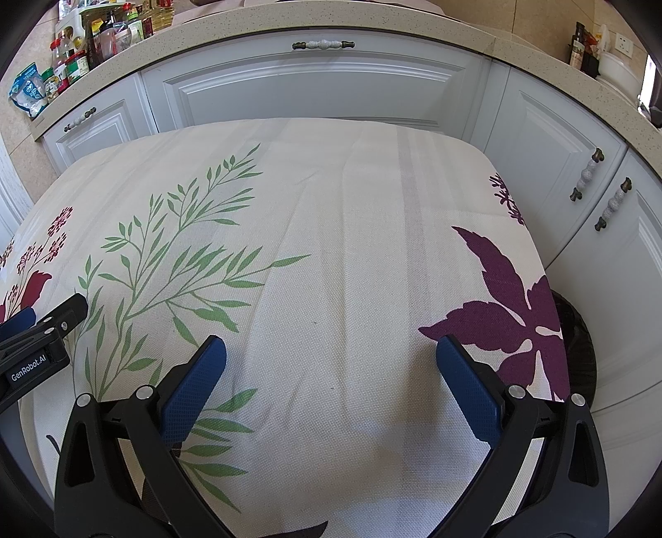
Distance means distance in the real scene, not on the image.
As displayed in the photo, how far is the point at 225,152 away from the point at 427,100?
0.507m

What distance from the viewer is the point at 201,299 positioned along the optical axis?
0.123 metres

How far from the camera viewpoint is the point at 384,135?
23.4cm

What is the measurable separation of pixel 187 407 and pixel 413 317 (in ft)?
0.347

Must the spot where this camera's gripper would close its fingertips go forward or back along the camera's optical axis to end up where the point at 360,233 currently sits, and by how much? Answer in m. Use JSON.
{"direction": "forward", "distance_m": 0.022}

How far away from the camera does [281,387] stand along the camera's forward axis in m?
0.099

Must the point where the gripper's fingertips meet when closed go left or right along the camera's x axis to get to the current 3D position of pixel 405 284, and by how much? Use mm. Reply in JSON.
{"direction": "right", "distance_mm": 37}

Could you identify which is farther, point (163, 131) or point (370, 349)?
point (163, 131)

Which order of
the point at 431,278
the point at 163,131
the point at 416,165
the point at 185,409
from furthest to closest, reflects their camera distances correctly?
the point at 163,131, the point at 416,165, the point at 431,278, the point at 185,409

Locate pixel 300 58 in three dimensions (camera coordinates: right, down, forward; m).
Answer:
(-0.064, -0.407, 0.377)

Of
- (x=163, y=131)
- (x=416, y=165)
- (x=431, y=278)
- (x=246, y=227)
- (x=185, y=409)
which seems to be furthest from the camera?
(x=163, y=131)

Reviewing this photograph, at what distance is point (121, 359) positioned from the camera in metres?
0.098

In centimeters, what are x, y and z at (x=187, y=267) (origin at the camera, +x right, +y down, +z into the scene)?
(-8.7, 0.1, 13.6)

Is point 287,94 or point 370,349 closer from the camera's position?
point 370,349

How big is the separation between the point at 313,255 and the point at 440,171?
14.1 cm

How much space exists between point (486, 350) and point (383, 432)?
0.213 ft

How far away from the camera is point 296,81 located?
1.366ft

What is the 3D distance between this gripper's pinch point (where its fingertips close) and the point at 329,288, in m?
0.026

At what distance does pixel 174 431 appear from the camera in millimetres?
56

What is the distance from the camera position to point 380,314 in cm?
12.0

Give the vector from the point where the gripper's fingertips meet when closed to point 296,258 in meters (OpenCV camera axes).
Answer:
(-0.021, -0.041, 0.011)

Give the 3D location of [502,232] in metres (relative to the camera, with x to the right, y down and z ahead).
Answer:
(0.124, -0.024, 0.155)

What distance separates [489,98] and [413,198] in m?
0.572

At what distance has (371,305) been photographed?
0.123 metres

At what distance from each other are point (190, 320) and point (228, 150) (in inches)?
7.01

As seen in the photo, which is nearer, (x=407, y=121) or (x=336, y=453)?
(x=336, y=453)

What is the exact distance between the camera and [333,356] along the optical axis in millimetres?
108
